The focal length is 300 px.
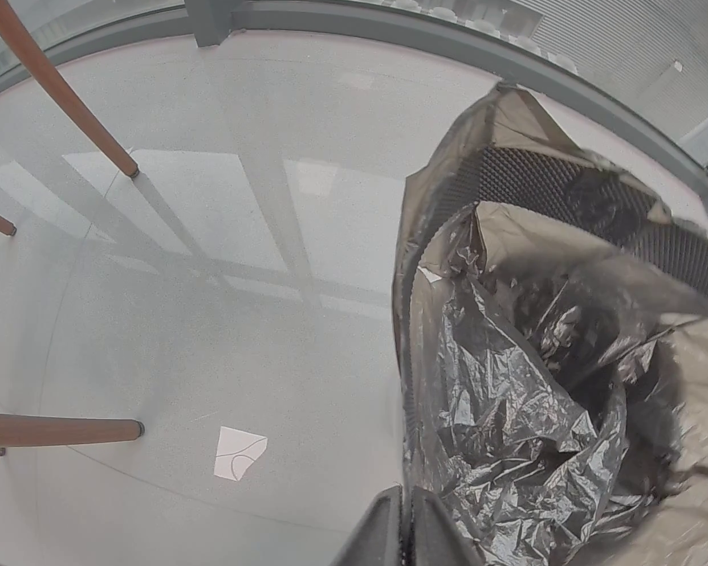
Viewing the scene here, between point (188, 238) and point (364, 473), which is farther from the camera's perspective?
point (188, 238)

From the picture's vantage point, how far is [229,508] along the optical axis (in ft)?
0.94

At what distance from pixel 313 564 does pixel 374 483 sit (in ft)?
0.45

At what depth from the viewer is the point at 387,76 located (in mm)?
557

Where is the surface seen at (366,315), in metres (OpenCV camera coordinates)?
(0.016, 0.043, 0.387)

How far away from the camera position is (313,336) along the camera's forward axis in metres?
0.37

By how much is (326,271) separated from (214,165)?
266mm

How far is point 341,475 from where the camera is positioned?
30.7 centimetres

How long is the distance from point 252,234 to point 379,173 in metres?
0.21

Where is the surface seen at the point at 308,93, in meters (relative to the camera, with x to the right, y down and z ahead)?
(-0.093, -0.359, 0.526)

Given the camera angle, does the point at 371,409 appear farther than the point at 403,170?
No

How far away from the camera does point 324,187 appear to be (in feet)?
1.48

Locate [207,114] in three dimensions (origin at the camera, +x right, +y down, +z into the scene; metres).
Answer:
(-0.274, -0.319, 0.503)

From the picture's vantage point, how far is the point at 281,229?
1.395 feet

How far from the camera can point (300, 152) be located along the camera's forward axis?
0.47 meters

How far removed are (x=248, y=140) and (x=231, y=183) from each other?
3.56 inches

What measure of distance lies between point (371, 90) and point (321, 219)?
31.1 cm

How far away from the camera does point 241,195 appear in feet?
1.45

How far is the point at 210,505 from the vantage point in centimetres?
28.8

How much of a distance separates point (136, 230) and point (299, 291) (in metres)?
0.29

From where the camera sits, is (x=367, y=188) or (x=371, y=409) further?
(x=367, y=188)
